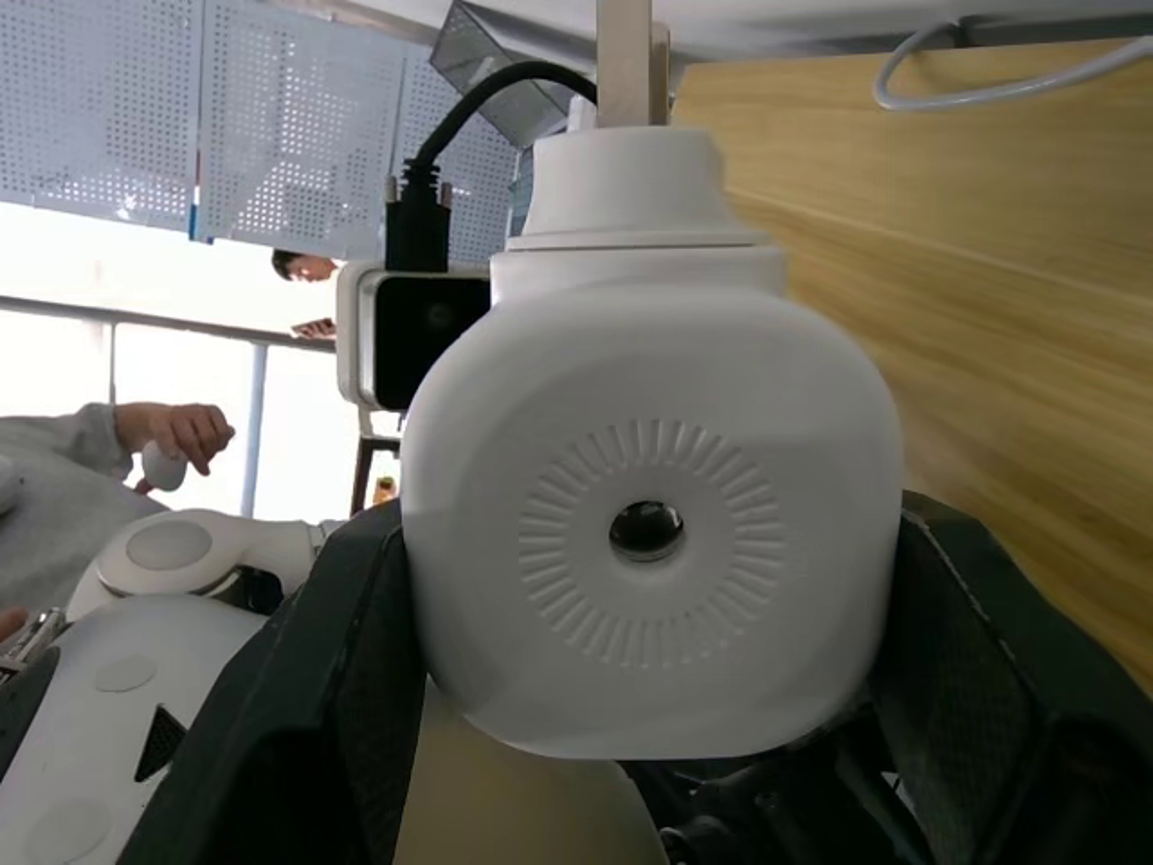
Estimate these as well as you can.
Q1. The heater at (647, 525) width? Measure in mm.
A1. 54 mm.

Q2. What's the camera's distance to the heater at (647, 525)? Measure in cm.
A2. 8.2 cm.

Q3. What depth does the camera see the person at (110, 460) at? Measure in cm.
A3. 95.5 cm.

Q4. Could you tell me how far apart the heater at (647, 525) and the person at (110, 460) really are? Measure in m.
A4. 1.086 m.

